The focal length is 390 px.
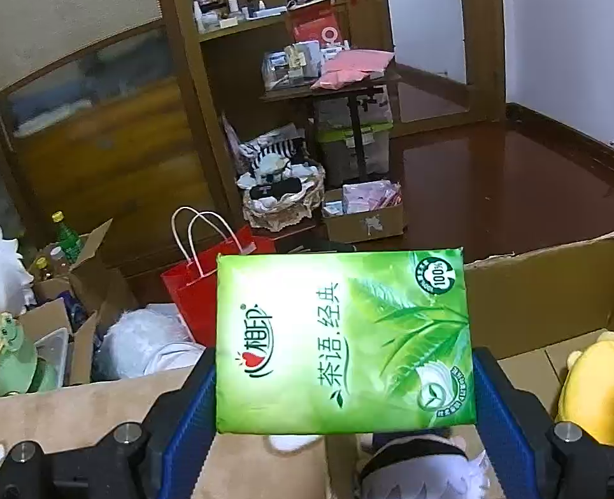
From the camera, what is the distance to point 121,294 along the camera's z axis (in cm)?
102.7

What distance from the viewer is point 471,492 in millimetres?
173

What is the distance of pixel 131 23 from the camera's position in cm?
86.2

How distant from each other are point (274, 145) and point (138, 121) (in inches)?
17.47

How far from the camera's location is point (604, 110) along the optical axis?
1231mm

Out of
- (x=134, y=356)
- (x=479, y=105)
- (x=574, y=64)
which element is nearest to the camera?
(x=134, y=356)

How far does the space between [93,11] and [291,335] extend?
1135mm

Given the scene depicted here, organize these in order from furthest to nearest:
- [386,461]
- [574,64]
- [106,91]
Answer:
1. [574,64]
2. [106,91]
3. [386,461]

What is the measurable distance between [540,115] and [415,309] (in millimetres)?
2050

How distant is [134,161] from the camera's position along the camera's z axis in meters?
1.152

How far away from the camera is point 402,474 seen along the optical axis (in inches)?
7.36

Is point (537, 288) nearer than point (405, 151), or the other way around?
point (537, 288)

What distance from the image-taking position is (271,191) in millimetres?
1121

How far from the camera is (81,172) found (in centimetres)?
112.2

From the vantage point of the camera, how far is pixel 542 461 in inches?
2.39

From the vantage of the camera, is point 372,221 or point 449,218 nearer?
point 372,221

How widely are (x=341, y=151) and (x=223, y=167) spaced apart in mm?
452

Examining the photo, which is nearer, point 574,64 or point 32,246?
point 32,246

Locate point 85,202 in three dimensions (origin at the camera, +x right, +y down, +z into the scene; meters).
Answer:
(-0.754, -0.156, 1.171)

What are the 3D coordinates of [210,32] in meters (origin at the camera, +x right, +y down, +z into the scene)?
(-0.272, -0.579, 0.919)

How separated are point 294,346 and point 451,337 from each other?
1.64 inches

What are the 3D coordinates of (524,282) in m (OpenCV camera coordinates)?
(0.143, 0.022, 0.231)

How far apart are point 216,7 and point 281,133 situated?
19.38 inches
